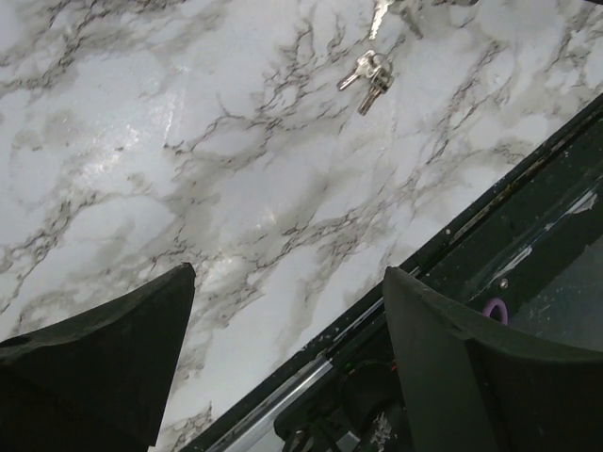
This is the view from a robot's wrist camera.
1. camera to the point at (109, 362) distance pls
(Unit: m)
About 0.085 metres
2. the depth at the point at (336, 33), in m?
About 0.296 metres
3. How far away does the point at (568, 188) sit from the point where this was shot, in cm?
About 40.3 centimetres
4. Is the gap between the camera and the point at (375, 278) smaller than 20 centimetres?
No
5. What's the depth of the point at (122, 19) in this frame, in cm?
About 25.5 centimetres
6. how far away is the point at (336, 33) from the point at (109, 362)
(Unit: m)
About 0.293 metres
